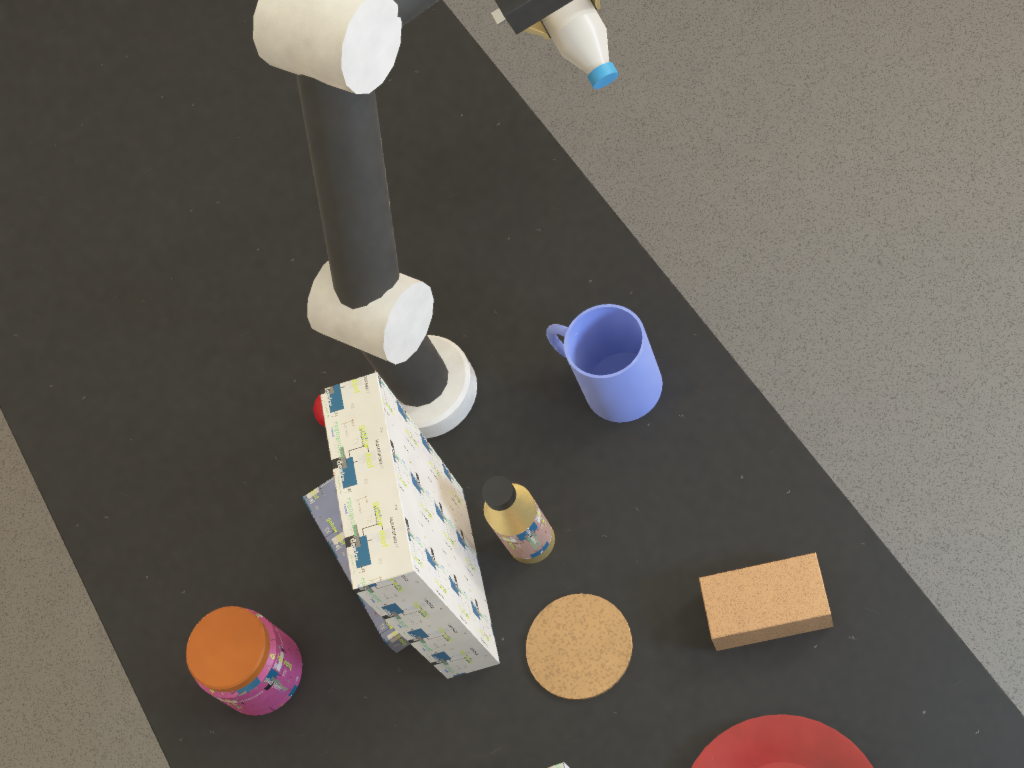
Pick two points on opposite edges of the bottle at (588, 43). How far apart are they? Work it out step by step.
True size ≈ 4.9 cm
Endpoints: (564, 57), (606, 33)
Size in pixels = √((606 − 564)² + (57 − 33)²) = 48 px
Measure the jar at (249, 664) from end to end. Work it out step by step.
True size ≈ 11.8 cm
Endpoints: (196, 625), (290, 695)
Size in pixels = √((290 − 196)² + (695 − 625)²) = 117 px
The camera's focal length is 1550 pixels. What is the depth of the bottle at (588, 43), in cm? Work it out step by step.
Distance from the camera = focal length × true size ÷ size in pixels = 1550 × 4.9 ÷ 48 = 158.2 cm
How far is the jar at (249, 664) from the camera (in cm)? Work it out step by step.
Distance from the camera = focal length × true size ÷ size in pixels = 1550 × 11.8 ÷ 117 = 156.3 cm
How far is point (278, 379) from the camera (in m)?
1.711
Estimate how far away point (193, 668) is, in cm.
147.8
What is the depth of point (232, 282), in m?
1.784
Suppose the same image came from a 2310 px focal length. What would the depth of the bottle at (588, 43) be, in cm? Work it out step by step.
Distance from the camera = focal length × true size ÷ size in pixels = 2310 × 4.9 ÷ 48 = 235.8 cm
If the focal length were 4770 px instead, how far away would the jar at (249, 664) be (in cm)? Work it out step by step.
Distance from the camera = focal length × true size ÷ size in pixels = 4770 × 11.8 ÷ 117 = 481.1 cm
